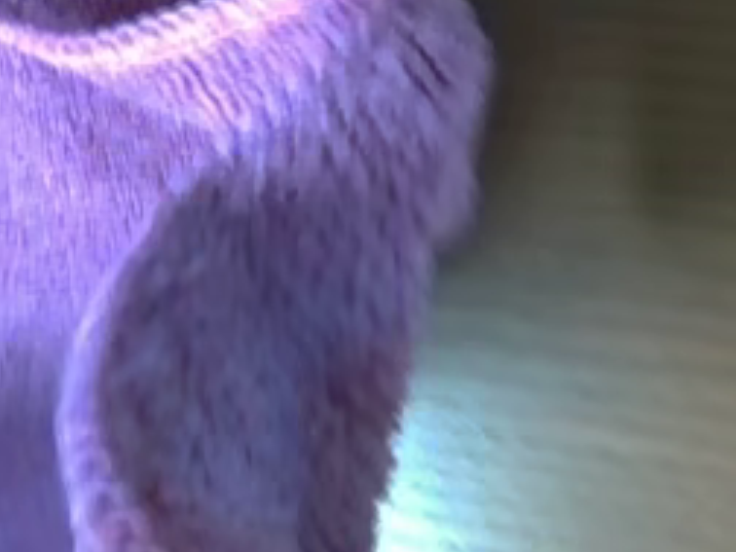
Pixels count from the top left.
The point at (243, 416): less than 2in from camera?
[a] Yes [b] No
b

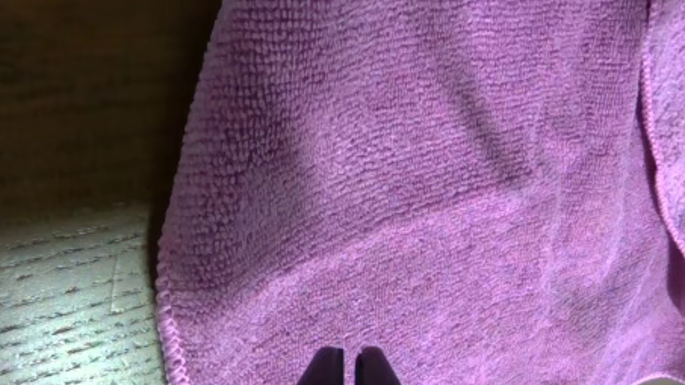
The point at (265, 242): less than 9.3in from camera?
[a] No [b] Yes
b

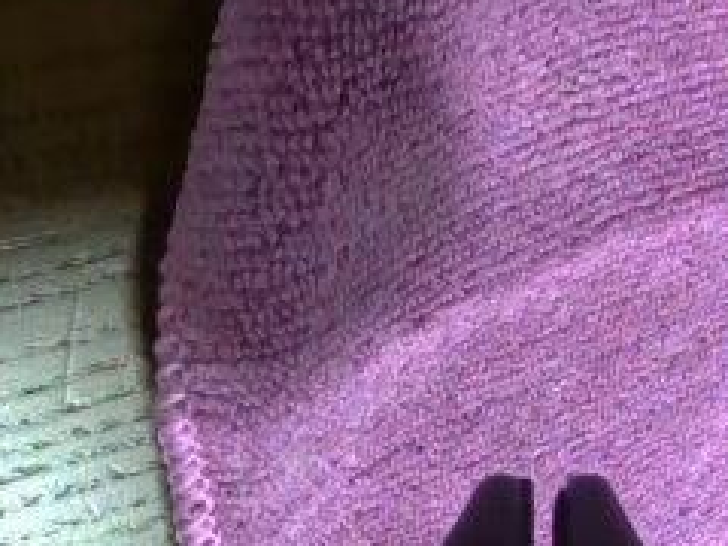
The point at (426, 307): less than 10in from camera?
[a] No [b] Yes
b

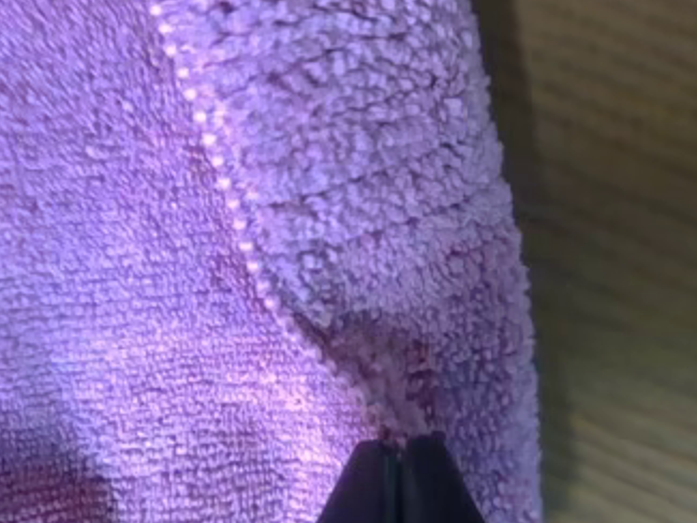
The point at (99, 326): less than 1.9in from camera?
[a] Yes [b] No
b

